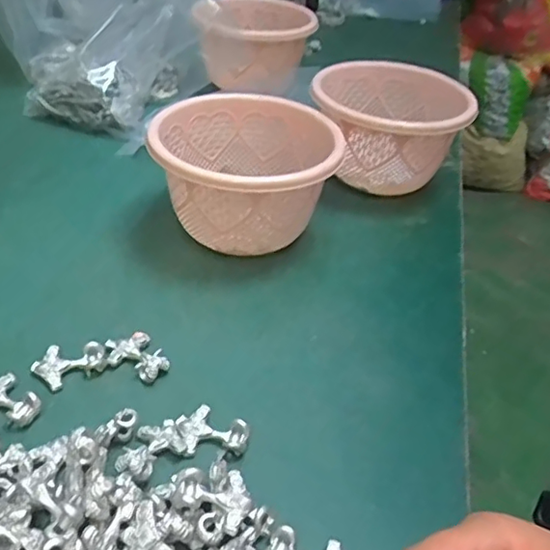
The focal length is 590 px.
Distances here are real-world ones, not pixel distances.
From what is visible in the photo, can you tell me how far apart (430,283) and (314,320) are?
108 millimetres

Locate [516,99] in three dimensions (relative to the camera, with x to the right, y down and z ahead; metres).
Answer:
(0.948, -0.687, 2.306)

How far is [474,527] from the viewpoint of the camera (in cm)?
21.3

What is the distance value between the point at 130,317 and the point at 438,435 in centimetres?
21.6

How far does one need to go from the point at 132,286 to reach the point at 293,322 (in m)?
0.122

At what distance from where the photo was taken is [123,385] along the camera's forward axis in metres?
0.361

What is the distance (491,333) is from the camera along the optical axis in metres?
1.531

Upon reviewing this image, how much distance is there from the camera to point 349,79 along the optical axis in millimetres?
585

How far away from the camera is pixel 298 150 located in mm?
510

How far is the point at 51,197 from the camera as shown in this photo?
51.6 cm

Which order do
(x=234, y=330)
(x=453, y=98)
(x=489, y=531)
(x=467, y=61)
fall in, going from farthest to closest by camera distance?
(x=467, y=61)
(x=453, y=98)
(x=234, y=330)
(x=489, y=531)

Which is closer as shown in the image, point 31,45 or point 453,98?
point 453,98

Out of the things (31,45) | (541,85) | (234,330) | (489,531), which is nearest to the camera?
(489,531)

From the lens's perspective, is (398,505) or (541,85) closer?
(398,505)

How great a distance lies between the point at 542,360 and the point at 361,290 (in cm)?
126.3

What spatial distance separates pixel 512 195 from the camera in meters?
2.363

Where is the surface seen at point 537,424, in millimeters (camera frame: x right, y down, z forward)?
(580, 329, 1297)

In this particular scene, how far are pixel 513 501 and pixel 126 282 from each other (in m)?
0.961

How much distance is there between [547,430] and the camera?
1287mm

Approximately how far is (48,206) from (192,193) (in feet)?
0.524

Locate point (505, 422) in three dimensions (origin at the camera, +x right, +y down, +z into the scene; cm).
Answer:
(50.4, 32.2, 128.9)

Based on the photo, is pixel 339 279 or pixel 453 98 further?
pixel 453 98

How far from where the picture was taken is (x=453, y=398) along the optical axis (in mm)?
383
